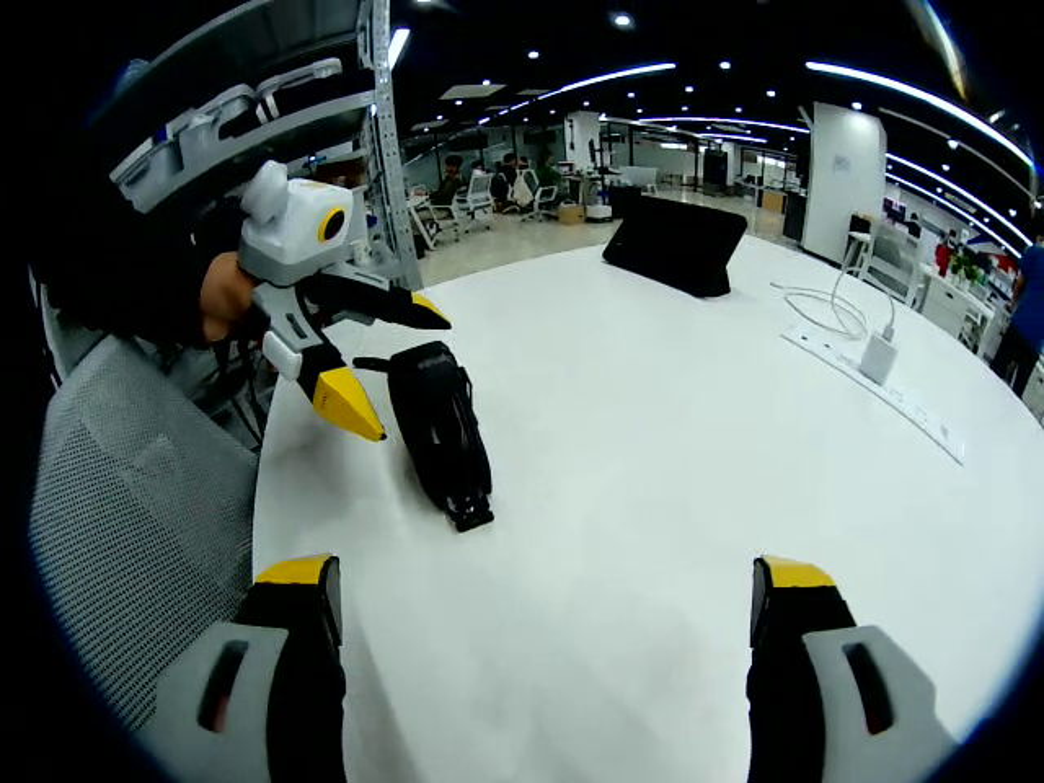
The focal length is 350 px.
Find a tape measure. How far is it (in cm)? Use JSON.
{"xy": [437, 428], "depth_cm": 18.1}
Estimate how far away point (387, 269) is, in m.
0.90
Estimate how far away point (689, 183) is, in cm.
486.7
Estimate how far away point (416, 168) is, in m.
4.80
